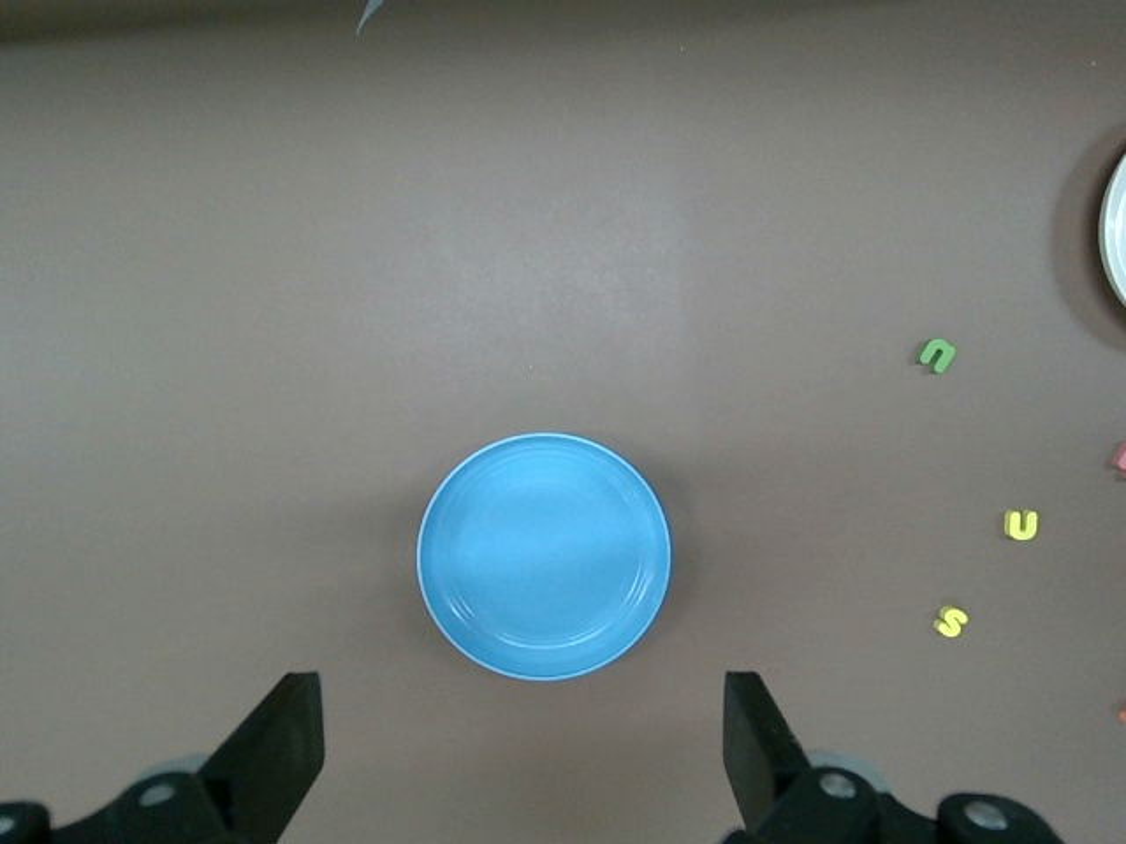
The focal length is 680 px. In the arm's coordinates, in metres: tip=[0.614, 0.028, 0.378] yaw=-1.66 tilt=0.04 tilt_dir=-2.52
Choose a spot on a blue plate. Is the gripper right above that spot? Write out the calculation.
Blue plate: pixel (546, 552)
Where the gripper would land: (544, 453)
Gap right in the image ≈ 0.000 m
Gap up in the image ≈ -0.080 m
Image right, in the arm's axes = (cos(yaw), sin(yaw)) = (cos(-1.66), sin(-1.66)) = (-0.089, -0.996)
Image up, in the arm's axes = (-sin(yaw), cos(yaw)) = (0.996, -0.089)
Move = gap right · image right + gap up · image up = 0.000 · (-0.089, -0.996) + (-0.080) · (0.996, -0.089) = (-0.080, 0.007) m
Goal = tip + move = (0.614, 0.028) + (-0.080, 0.007) = (0.534, 0.035) m
Length of the move = √((-0.080)² + 0.007²) = 0.080 m
Lined up (within 0.02 m)? 0.080 ≥ 0.02, so no
